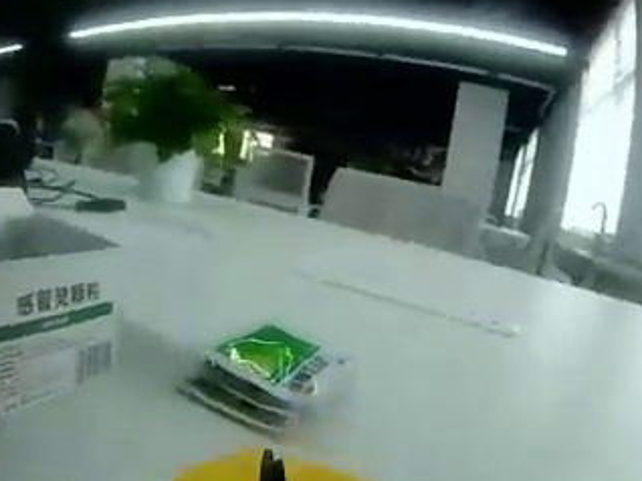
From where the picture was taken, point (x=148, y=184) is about 0.91m away.
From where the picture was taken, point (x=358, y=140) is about 4.59m away.
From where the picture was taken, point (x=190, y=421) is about 0.19m away.
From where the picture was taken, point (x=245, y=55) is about 4.63m away.
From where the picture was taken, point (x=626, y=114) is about 2.30m away.
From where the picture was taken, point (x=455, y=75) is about 4.39m away.
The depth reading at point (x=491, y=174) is 4.29m.
